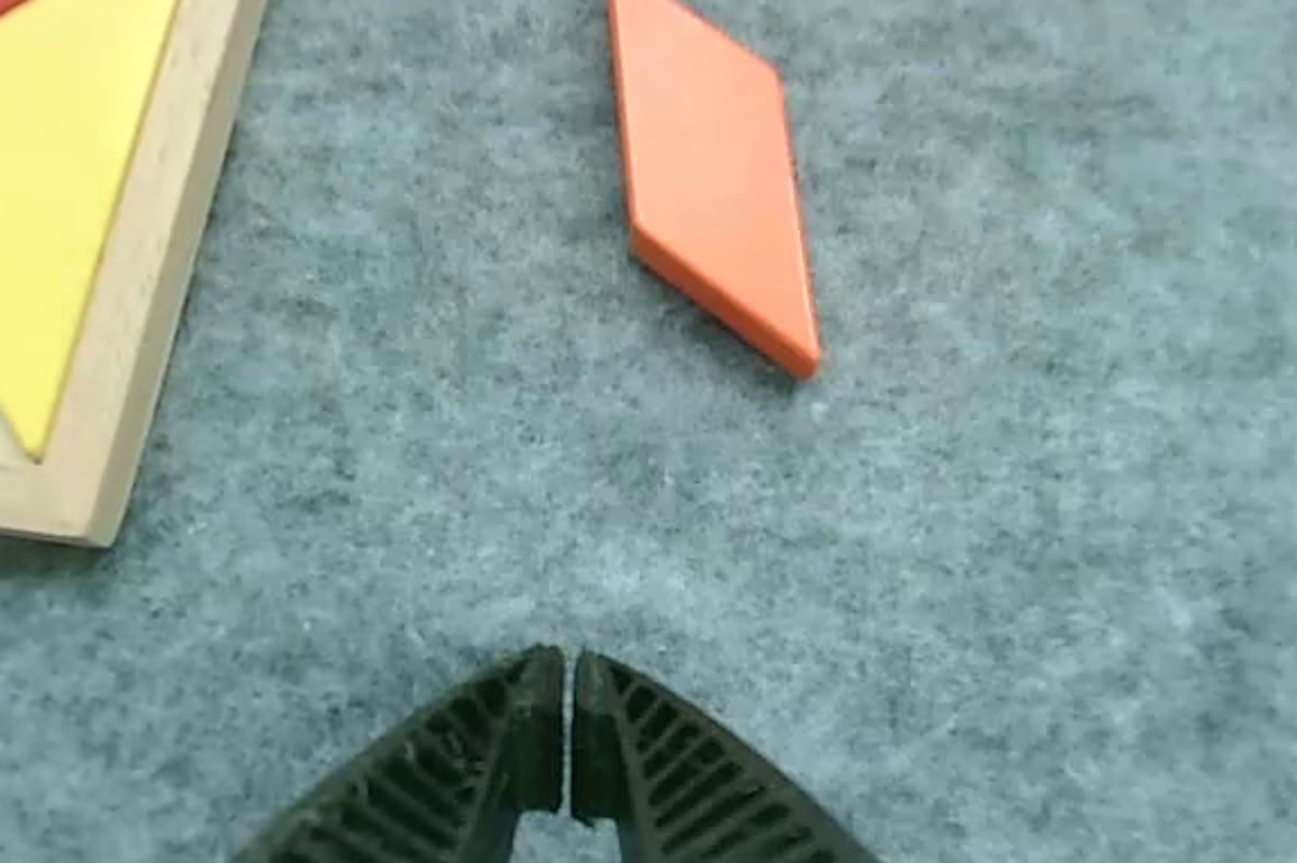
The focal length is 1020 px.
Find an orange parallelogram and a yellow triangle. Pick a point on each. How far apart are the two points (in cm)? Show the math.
Orange parallelogram: pixel (717, 224), depth: about 15.2 cm
Yellow triangle: pixel (7, 134), depth: about 15.7 cm
Difference in the image plane: about 11.0 cm
Depth difference = 15.7 - 15.2 = 0.5 cm
Distance = sqrt(difference in the image plane^2 + depth difference^2) = sqrt(11.0^2 + 0.5^2) = 11.0 cm
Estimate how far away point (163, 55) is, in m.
0.161
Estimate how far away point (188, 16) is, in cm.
16.3
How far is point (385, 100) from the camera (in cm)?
16.9
